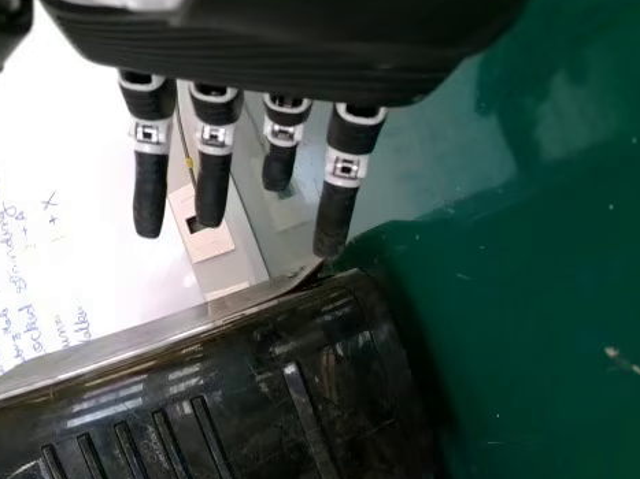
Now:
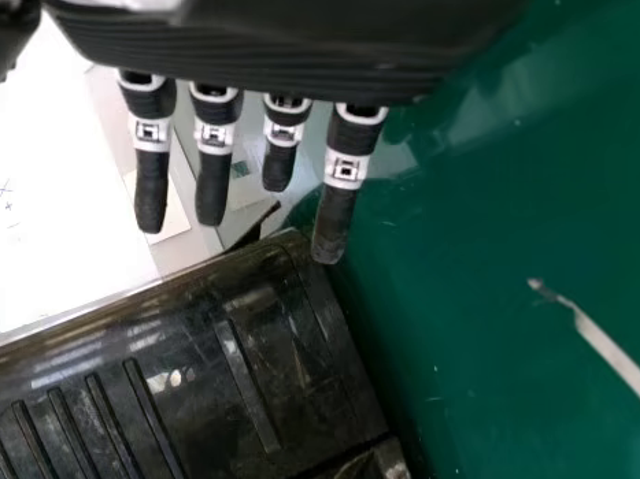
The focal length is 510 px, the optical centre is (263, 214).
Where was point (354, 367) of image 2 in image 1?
[414, 408]
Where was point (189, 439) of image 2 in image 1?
[252, 476]
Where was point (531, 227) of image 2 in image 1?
[612, 299]
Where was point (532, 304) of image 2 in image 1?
[606, 370]
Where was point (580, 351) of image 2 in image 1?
out of view
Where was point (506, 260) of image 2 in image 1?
[584, 325]
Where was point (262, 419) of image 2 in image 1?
[324, 458]
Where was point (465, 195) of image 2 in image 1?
[548, 260]
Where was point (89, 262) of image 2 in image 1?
[132, 278]
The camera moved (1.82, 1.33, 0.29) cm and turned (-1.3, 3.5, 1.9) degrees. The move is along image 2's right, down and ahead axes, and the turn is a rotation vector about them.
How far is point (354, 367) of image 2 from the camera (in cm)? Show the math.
Match in image 1: (414, 408)
Lens distortion: too large to triangulate
Depth by eye ≈ 22.7 cm
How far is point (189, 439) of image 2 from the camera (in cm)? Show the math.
Match in image 1: (252, 476)
Lens distortion: too large to triangulate
Depth by eye ≈ 20.8 cm
